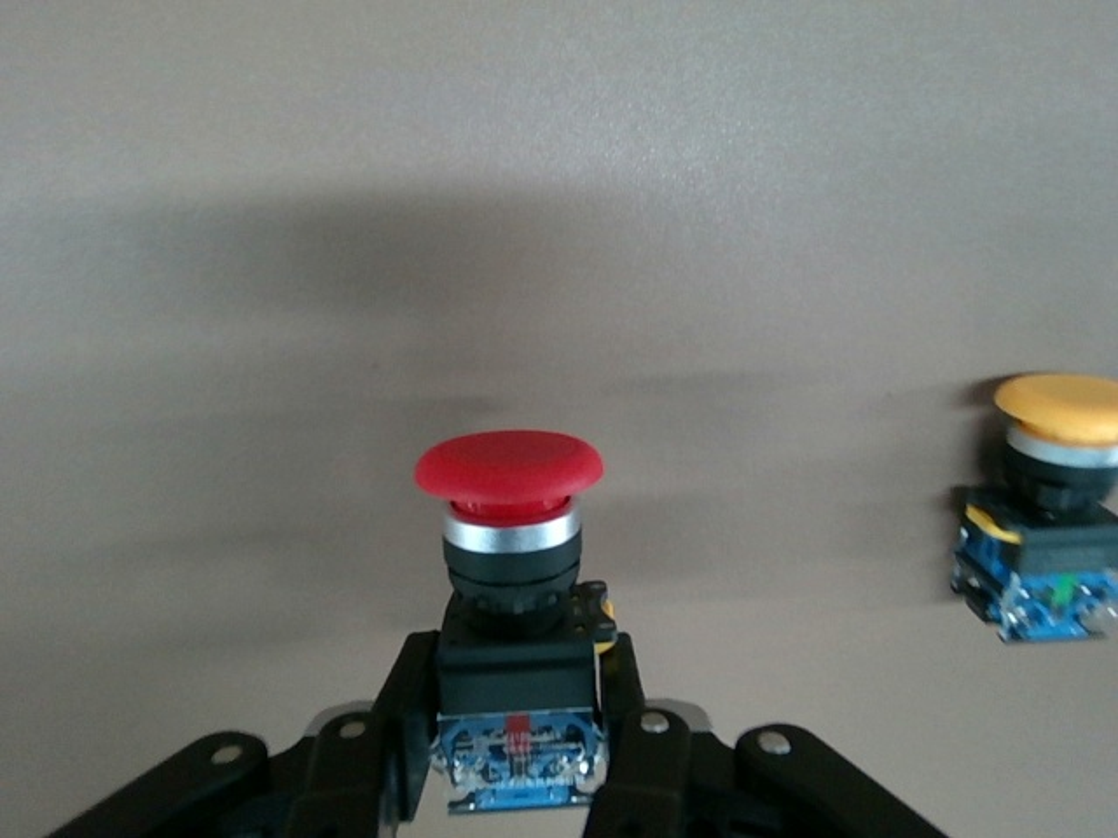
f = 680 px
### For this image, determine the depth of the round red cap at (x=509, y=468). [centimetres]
~12.7 cm

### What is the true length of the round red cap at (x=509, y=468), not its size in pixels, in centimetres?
~3.6 cm

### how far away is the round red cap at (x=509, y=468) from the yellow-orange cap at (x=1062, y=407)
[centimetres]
~15.7 cm

